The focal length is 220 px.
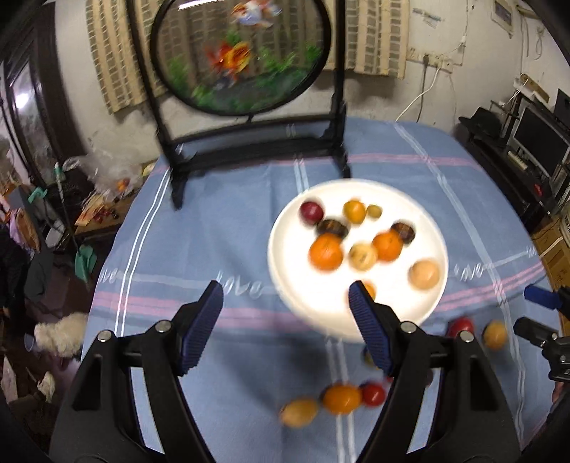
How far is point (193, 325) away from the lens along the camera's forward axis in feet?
0.246

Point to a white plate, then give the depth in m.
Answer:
[285,228], 0.313 m

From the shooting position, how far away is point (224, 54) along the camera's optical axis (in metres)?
0.260

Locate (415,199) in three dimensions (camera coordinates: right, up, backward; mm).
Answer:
(245, 49, -356)

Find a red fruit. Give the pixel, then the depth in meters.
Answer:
(373,394), 0.164 meters

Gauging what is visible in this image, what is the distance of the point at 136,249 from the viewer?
0.314 m

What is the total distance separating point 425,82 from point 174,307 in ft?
4.405

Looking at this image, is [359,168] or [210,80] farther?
[359,168]

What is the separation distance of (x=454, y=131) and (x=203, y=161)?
1447 mm

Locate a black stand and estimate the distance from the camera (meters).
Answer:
[248, 142], 0.405 meters

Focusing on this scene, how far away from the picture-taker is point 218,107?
33.1cm

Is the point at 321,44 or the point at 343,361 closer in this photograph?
the point at 343,361

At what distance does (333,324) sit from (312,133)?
45.7 centimetres

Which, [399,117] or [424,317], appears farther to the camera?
[399,117]

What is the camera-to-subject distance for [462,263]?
26.6 centimetres

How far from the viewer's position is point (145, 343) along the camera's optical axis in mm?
59

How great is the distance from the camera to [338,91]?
336 mm

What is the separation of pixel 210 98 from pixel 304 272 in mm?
321

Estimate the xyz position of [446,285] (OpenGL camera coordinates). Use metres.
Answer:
(0.240, -0.089, -0.250)

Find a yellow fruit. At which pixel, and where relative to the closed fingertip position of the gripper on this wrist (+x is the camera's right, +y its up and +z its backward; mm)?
[299, 412], offset (14, -144, -22)

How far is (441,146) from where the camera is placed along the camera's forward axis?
0.459 metres
